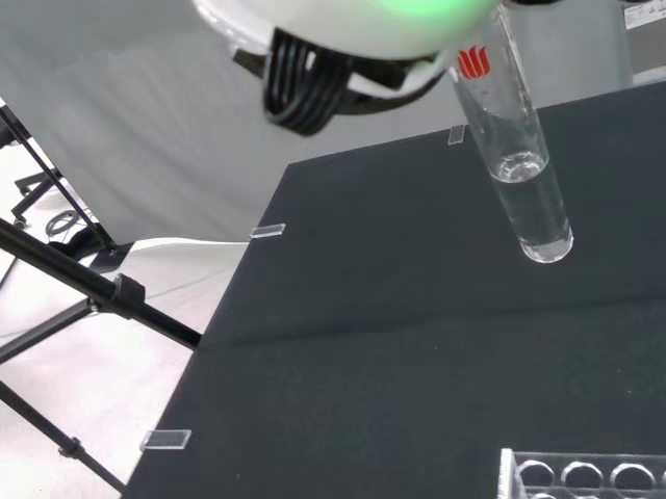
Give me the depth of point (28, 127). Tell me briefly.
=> About 1.683m.
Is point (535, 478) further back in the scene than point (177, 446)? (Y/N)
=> N
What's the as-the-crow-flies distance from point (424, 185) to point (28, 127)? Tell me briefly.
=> roughly 1.345m
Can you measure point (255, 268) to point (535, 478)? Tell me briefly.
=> I'd say 0.395m.
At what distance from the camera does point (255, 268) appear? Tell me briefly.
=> It's about 0.712m away.
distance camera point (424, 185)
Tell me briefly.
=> Point (424, 185) sits about 0.720m away.
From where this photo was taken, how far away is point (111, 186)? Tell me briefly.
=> Estimated at 1.791m.
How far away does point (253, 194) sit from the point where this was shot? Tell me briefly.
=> The camera is 1.694m from point (253, 194).
